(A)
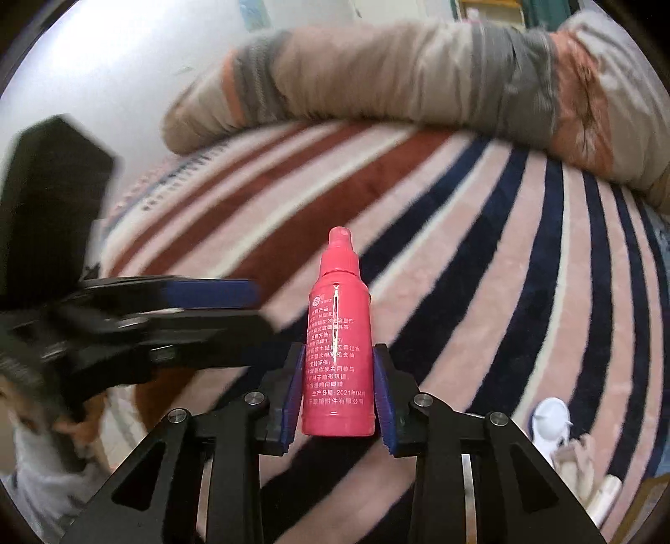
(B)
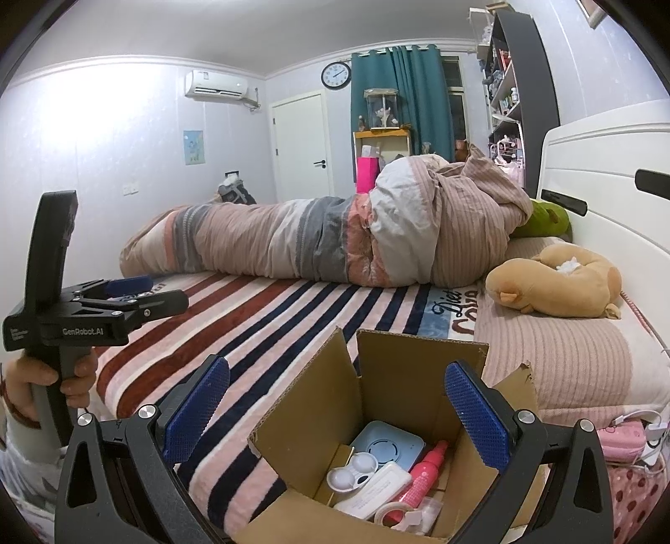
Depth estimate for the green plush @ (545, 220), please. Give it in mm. approx. 598 millimeters
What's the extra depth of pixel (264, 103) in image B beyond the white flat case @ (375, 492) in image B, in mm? approx. 2772 millimeters
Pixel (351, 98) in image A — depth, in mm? approx. 411 millimeters
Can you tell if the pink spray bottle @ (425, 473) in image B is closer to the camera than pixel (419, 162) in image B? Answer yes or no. yes
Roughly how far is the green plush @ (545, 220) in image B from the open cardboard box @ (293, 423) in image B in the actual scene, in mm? approx. 875 millimeters
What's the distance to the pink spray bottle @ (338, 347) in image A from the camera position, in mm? approx. 104 millimeters
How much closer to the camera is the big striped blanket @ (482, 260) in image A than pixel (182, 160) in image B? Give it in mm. 1963 millimeters
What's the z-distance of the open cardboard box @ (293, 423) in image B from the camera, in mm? approx. 186 millimeters
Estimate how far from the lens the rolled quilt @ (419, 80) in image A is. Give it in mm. approx. 315 millimeters
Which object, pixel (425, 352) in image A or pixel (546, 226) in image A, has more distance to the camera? pixel (546, 226) in image A
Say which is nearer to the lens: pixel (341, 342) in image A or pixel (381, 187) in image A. pixel (341, 342) in image A
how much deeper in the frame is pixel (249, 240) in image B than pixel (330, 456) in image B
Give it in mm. approx. 552 millimeters
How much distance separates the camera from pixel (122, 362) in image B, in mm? approx. 444 millimeters
